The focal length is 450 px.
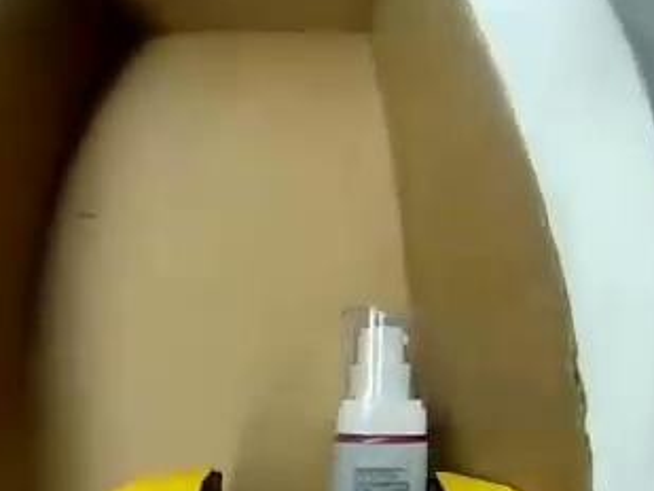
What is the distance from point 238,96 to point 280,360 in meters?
0.120

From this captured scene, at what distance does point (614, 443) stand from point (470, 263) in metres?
0.126

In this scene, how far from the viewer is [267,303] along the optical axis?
0.527ft

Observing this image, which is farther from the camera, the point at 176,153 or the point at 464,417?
the point at 176,153

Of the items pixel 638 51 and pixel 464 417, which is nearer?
pixel 464 417

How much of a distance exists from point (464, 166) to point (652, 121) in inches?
9.24

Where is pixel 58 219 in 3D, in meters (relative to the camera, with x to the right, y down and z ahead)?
(-0.113, -0.012, 0.163)

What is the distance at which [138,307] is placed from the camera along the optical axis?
0.154 m

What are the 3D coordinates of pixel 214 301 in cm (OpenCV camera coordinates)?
(-4.1, 2.0, 15.8)

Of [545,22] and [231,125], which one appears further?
[545,22]

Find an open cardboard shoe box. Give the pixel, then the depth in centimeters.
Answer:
(466, 142), 12.1 centimeters

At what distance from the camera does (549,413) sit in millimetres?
84

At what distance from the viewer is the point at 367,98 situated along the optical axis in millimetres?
204

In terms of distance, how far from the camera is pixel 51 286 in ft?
0.501

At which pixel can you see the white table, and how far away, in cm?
[589, 37], 27.2 cm

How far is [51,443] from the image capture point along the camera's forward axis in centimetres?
12.9

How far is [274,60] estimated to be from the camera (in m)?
0.207

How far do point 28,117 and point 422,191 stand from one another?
154mm

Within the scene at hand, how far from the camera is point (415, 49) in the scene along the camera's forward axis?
15.6 centimetres
